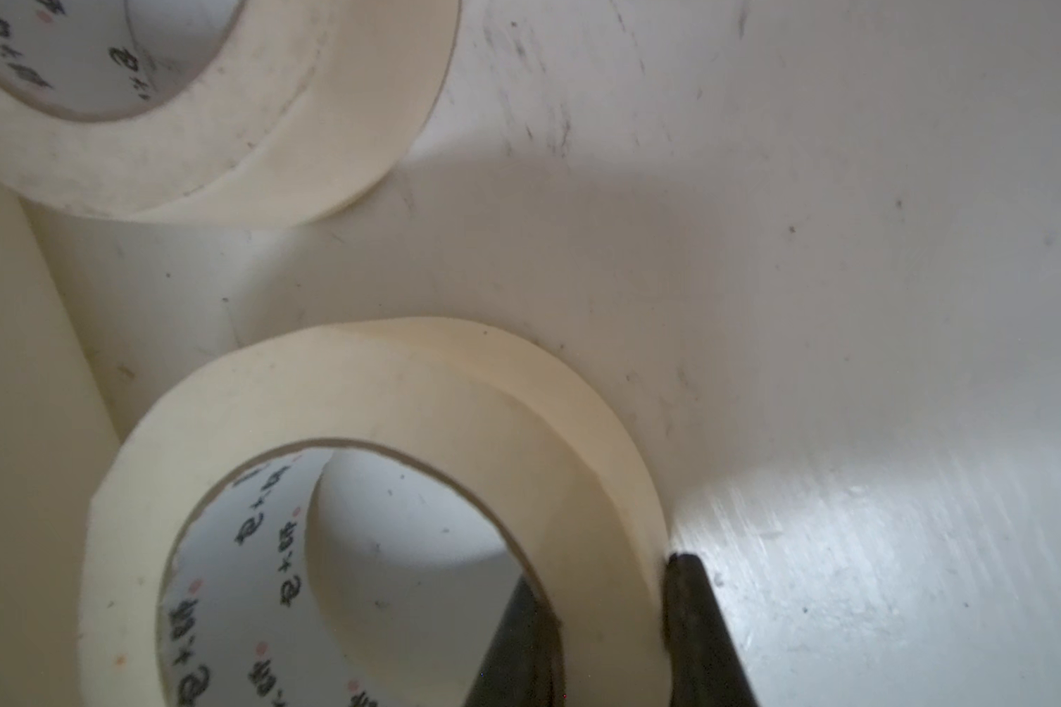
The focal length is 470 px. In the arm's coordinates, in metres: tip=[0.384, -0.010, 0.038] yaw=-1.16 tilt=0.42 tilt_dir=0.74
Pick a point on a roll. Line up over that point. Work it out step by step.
Roll: pixel (212, 657)
Where the gripper would land: (598, 596)
Gap right in the picture ≈ -0.083 m
Gap up in the picture ≈ -0.017 m
Picture right, in the arm's axes = (cos(yaw), sin(yaw)) = (cos(-1.16), sin(-1.16)) = (0.399, -0.917)
Picture up, in the arm's axes = (-sin(yaw), cos(yaw)) = (0.917, 0.399)
Move = gap right × picture right + gap up × picture up = -0.083 × (0.399, -0.917) + (-0.017) × (0.917, 0.399) = (-0.049, 0.069) m
Target = tip + move = (0.384, -0.010) + (-0.049, 0.069) = (0.335, 0.059) m
Distance to move = √((-0.049)² + 0.069²) = 0.085 m
Already lined up (within 0.02 m)? 0.085 ≥ 0.02, so no
